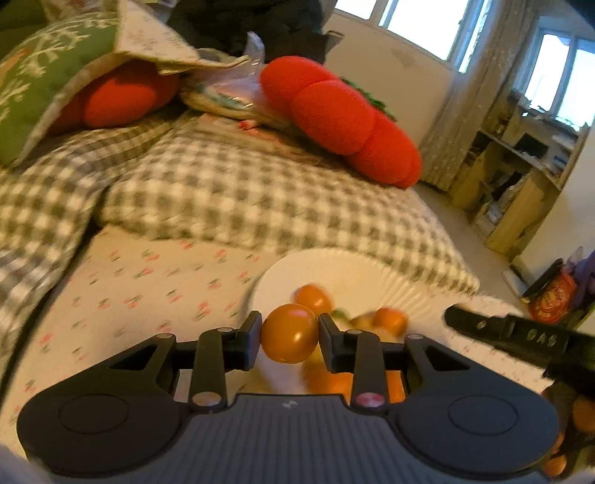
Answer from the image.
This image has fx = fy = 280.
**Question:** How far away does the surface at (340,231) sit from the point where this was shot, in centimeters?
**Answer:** Estimated at 35.1 cm.

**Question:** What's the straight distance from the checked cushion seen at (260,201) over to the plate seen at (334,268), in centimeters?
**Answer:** About 11.7 cm apart.

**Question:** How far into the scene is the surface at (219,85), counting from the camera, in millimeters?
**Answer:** Around 447 mm.

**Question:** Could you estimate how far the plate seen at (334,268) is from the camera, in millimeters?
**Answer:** It's 307 mm away.

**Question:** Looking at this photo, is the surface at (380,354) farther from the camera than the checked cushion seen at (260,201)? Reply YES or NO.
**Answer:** NO.

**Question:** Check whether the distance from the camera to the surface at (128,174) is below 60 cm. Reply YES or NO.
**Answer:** YES.

